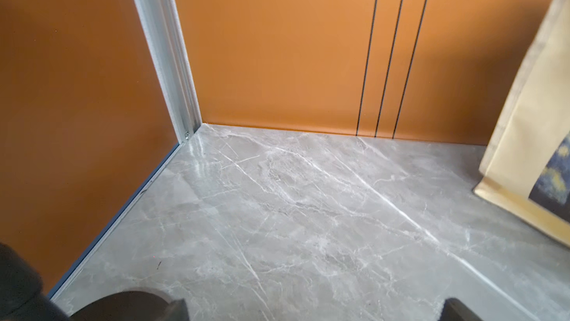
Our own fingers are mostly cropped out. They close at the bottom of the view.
What side-to-side motion aligns the claw with the cream shopping bag at [563, 173]? [millimetres] -> Right by 259 mm
camera to the cream shopping bag at [563, 173] distance pls
[millimetres] -> Roughly 276 mm
